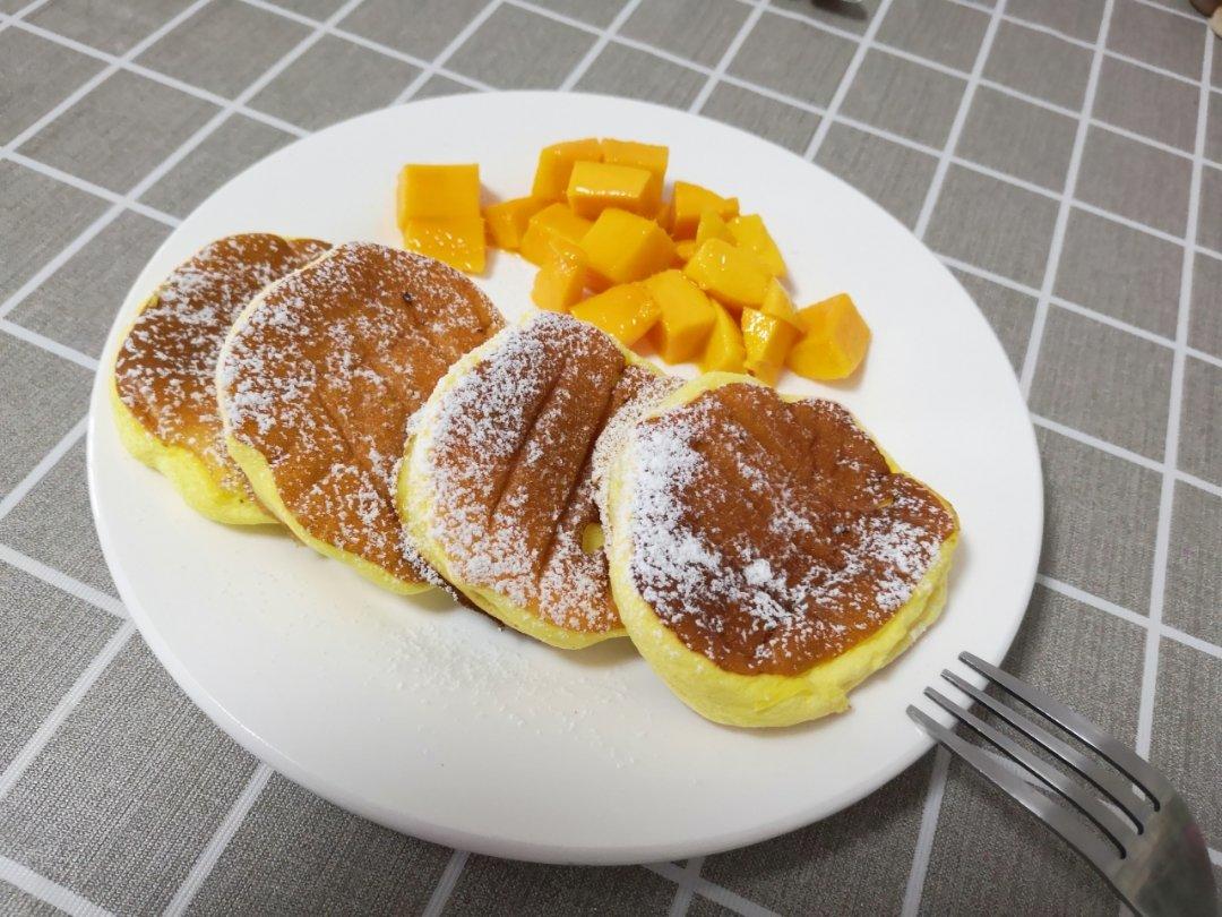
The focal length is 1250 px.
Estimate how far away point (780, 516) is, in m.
0.339
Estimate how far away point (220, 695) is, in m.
0.316
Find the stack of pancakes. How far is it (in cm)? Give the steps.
Position in the image: (534, 473)
Edges: (131, 326), (937, 614)
Size in the image = √((937 - 131)² + (614 - 326)²) = 856 px
Real size ≈ 23.2 cm
Depth = focal length × real size / size in the image = 1250 × 23.2 / 856 = 33.9 cm
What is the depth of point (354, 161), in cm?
43.8
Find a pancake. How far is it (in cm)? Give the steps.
Position in the image: (768, 551)
Edges: (637, 425), (888, 661)
Size in the image = √((888 - 637)² + (661 - 425)²) = 345 px
Real size ≈ 9.2 cm
Depth = focal length × real size / size in the image = 1250 × 9.2 / 345 = 33.3 cm
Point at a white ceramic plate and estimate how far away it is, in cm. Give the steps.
Position in the image: (515, 694)
Edges: (155, 643), (1021, 416)
Size in the image = √((1021 - 155)² + (643 - 416)²) = 895 px
Real size ≈ 24.2 cm
Depth = focal length × real size / size in the image = 1250 × 24.2 / 895 = 33.8 cm
